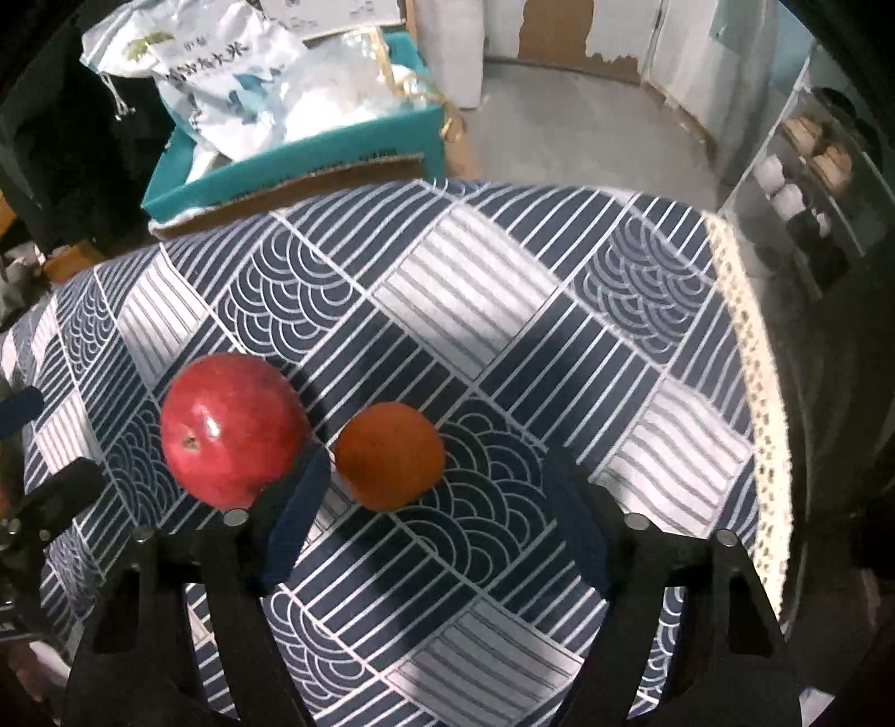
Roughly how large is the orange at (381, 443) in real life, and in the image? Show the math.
Physical size ≈ 4.0 cm
Edges: (361, 413), (418, 496)
Apparent size = √((418 - 361)² + (496 - 413)²) = 101 px
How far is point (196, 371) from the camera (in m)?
0.120
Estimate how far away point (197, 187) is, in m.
0.263
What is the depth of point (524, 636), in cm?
12.3
